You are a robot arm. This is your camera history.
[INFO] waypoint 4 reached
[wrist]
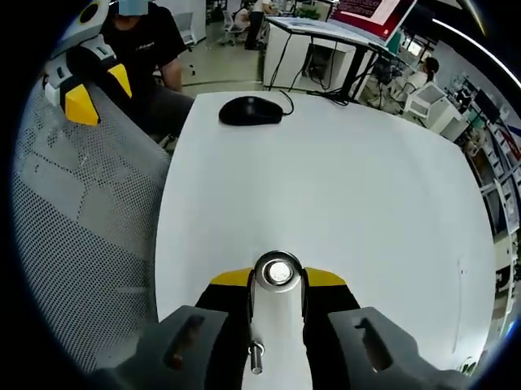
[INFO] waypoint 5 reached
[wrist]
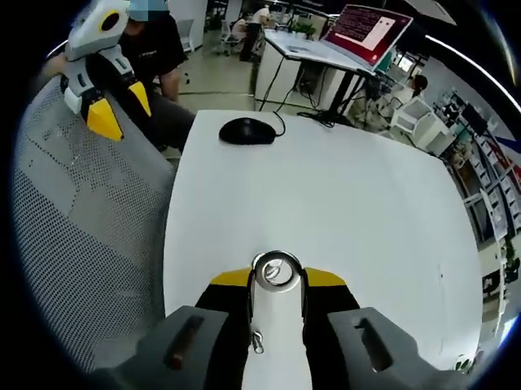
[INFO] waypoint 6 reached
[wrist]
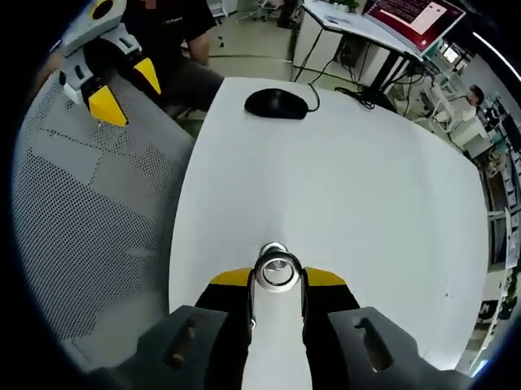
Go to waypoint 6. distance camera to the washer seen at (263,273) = 124 mm
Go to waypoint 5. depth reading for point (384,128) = 1945 mm
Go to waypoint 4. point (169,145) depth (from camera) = 1175 mm
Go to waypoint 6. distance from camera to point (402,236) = 238 mm
